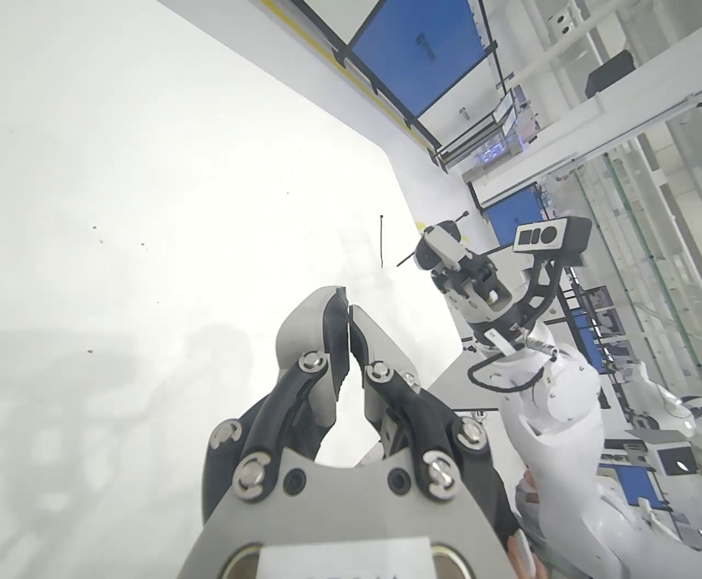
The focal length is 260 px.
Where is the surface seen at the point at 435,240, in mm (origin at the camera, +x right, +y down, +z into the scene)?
(93, -69, 261)

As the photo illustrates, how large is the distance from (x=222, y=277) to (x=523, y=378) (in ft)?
1.12

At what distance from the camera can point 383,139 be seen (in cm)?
210.7

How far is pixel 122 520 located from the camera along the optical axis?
149 mm

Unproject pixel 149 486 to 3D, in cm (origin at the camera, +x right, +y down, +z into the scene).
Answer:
(-13.4, 12.2, 16.4)

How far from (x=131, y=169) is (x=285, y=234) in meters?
0.15

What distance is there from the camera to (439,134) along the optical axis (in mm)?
2909

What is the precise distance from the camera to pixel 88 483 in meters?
0.14

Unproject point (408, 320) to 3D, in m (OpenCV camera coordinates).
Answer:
(0.116, 0.029, 0.471)

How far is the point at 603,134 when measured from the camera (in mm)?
2610

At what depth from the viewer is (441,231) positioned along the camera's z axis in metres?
0.26

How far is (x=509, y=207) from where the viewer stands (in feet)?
10.86

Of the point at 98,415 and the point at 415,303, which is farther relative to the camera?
the point at 415,303

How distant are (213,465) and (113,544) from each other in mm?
165

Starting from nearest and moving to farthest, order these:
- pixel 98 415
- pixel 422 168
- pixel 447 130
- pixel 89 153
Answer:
pixel 98 415 < pixel 89 153 < pixel 422 168 < pixel 447 130

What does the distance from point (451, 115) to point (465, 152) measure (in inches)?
17.73

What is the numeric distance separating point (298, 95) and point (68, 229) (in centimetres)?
42.9

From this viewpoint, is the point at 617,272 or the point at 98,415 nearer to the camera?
the point at 98,415

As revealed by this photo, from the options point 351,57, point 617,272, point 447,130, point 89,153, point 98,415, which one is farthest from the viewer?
point 617,272

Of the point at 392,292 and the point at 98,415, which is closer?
the point at 98,415

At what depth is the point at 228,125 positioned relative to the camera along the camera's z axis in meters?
0.30

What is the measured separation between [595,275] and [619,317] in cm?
71.3

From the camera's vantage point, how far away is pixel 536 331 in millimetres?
274
